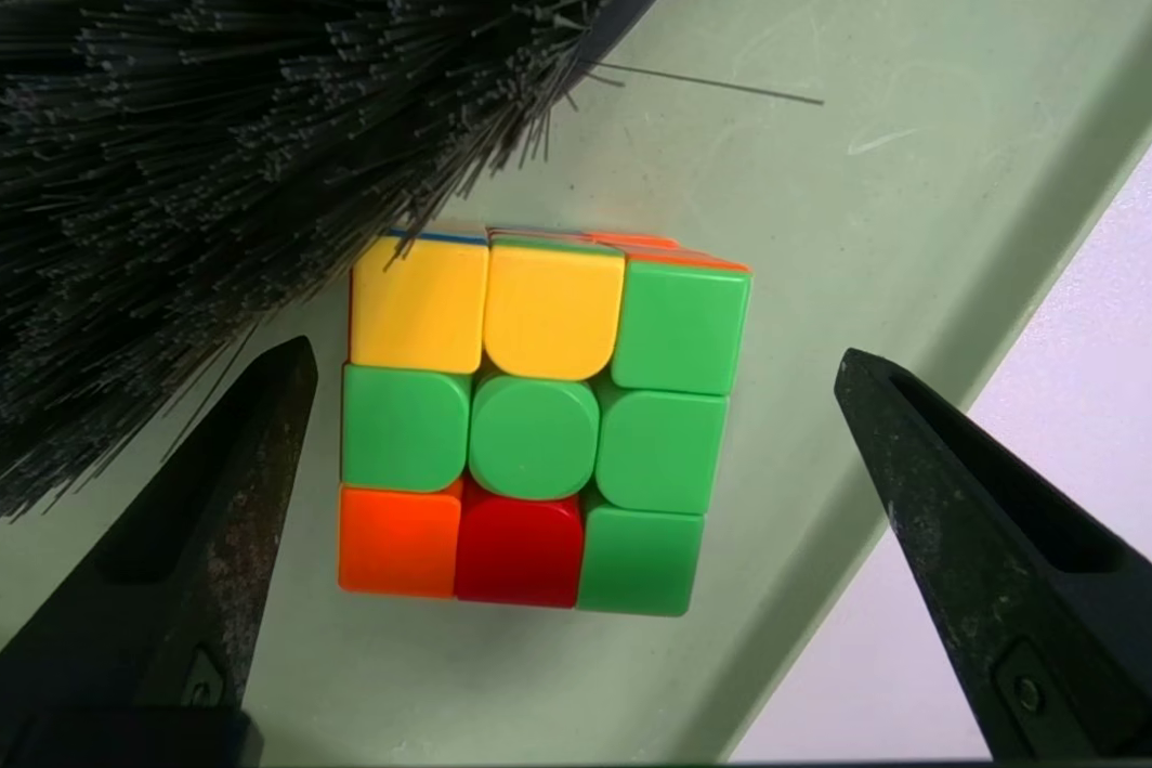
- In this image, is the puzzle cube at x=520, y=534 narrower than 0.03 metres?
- Yep.
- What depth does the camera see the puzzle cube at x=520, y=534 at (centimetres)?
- Close to 10.5 centimetres.
